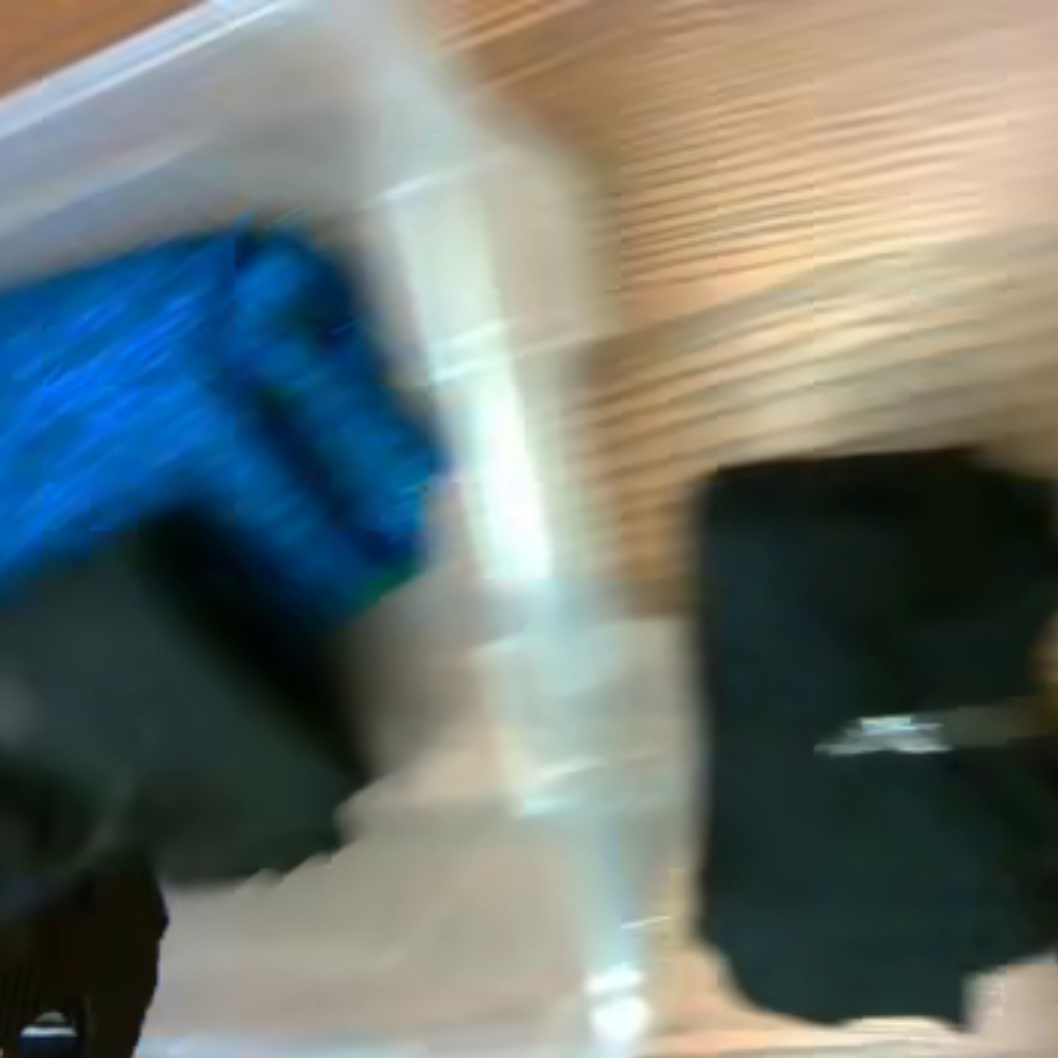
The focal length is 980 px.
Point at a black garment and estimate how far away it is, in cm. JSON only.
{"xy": [893, 571], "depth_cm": 27.9}
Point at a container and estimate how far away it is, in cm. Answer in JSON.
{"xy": [429, 963], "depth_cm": 43.0}
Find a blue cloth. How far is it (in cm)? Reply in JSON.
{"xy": [155, 387], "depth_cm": 33.0}
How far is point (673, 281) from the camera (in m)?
0.333
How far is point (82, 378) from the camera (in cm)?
33.3
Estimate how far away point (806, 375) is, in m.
0.325
